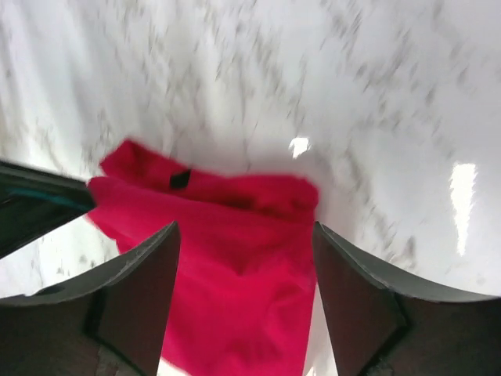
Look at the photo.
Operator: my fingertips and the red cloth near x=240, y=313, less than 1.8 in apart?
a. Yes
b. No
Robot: b
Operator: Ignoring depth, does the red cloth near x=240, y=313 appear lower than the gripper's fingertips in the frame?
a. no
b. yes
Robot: b
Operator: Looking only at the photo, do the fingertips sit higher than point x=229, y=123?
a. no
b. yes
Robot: a
